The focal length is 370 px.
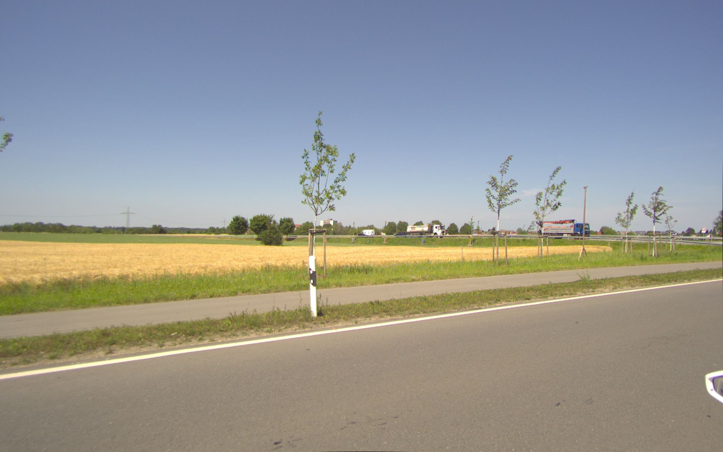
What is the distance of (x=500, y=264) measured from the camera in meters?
17.7

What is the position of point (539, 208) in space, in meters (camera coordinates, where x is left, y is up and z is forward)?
(-13.18, 1.46, 27.87)

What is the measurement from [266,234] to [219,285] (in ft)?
221

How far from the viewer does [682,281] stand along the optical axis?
35.3ft

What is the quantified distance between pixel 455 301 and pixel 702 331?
374 cm

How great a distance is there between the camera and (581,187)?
912 inches

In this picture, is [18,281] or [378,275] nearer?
[18,281]

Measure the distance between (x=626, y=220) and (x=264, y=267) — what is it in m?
36.4

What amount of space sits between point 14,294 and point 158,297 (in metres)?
3.34

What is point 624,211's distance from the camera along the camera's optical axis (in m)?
37.0

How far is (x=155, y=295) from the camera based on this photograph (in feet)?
31.3

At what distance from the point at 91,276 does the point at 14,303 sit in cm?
343

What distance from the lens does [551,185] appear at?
27.3 metres

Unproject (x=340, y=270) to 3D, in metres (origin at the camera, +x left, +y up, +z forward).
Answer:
(0.92, -1.56, 14.46)

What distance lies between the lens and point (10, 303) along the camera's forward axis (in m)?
8.46

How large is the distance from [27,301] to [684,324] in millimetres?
13146

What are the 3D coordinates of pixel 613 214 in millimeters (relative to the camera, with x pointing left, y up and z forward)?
(-25057, 1386, 37287)

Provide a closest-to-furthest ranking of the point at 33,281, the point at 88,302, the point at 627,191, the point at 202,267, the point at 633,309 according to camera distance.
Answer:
the point at 633,309, the point at 88,302, the point at 33,281, the point at 202,267, the point at 627,191

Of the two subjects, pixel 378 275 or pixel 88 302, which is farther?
pixel 378 275

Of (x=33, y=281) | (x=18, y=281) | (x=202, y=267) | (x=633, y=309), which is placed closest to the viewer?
(x=633, y=309)

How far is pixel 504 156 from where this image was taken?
19332 mm

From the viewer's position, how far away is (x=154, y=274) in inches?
509

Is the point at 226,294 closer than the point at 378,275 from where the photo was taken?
Yes
